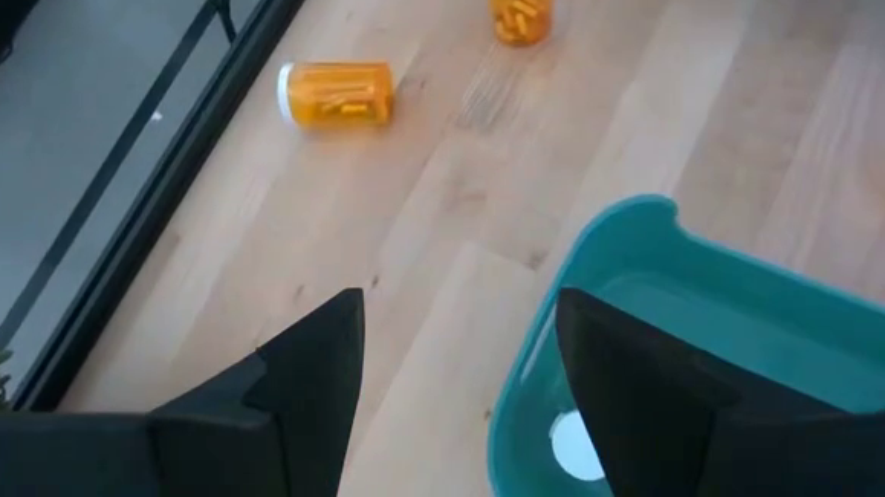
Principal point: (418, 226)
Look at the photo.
Input: Please provide the x, y, z coordinates, in inches, of the small bottle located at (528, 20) in a frame centered at the closed fingertips of the gripper and aligned with the camera (x right, y up, z backward).
Output: (2.3, 5.8, -7.7)
